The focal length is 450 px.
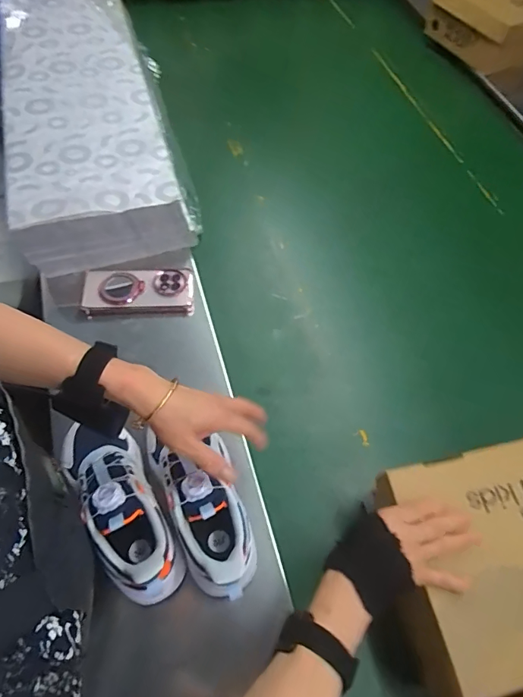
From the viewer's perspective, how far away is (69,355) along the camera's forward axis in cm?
40.6

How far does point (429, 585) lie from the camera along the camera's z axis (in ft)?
1.421

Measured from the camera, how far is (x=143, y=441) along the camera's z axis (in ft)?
1.873

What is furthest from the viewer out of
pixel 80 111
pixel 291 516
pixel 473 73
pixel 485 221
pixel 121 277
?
pixel 473 73

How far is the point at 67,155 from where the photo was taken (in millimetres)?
730

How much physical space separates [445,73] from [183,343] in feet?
3.300

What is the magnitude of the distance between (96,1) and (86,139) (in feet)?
1.534

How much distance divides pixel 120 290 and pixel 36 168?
0.743 feet

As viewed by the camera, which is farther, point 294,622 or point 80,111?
point 80,111

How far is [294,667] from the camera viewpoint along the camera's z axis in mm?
361

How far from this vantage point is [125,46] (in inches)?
34.80

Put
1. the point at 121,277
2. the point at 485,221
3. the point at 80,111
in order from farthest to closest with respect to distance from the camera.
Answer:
the point at 485,221 > the point at 80,111 > the point at 121,277

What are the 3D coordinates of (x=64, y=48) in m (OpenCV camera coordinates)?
(-0.377, -0.573, 0.880)

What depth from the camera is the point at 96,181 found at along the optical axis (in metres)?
0.701

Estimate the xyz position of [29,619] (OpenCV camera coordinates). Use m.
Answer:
(-0.118, 0.138, 0.232)

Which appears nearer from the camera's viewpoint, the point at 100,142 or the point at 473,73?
the point at 100,142

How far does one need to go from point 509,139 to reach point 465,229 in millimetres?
256

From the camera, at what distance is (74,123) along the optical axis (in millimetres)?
768

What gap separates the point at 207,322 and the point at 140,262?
15.7cm

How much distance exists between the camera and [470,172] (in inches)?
37.31

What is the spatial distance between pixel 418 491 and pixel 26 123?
818 millimetres

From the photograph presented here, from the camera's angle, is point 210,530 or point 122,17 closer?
point 210,530

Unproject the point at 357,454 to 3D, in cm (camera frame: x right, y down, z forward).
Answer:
(13.3, 14.8, 62.2)
